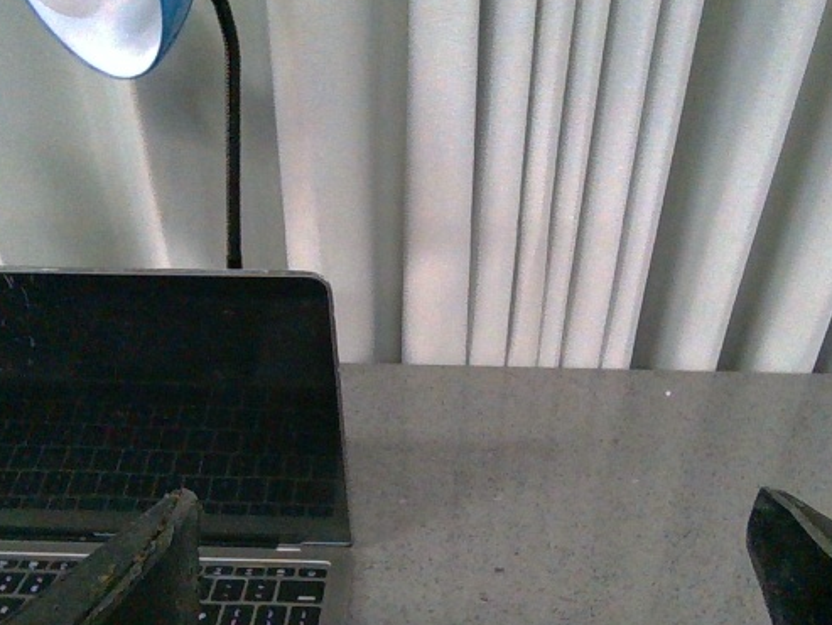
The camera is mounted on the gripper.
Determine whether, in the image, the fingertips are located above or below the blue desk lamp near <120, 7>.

below

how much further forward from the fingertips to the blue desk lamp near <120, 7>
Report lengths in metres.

0.328 m

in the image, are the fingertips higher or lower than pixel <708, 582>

higher

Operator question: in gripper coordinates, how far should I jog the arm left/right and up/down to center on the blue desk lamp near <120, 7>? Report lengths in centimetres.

16.4 cm to the left and 5.4 cm up

